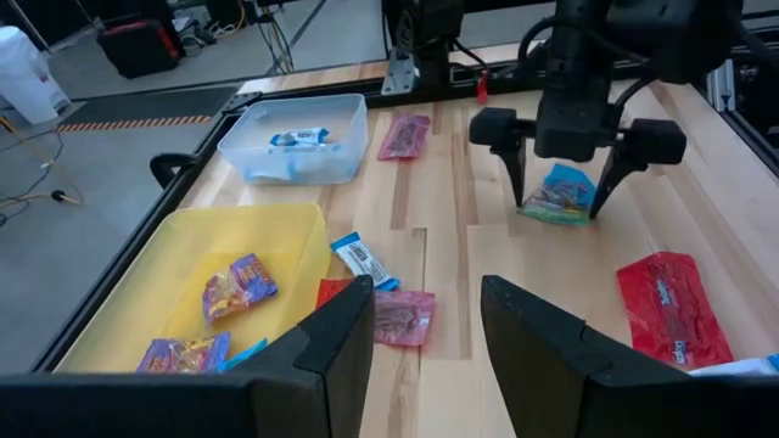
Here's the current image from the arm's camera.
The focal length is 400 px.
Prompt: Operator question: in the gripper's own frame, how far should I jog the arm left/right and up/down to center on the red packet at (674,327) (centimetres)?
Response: right by 20.9, down by 12.6

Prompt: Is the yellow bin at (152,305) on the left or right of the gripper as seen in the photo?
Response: left

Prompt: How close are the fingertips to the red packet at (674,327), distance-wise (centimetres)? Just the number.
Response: 29.4

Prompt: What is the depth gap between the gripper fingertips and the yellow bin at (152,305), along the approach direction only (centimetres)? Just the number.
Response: 25.7

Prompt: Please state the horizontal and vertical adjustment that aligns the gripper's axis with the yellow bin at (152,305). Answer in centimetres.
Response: left by 26.2, down by 16.6

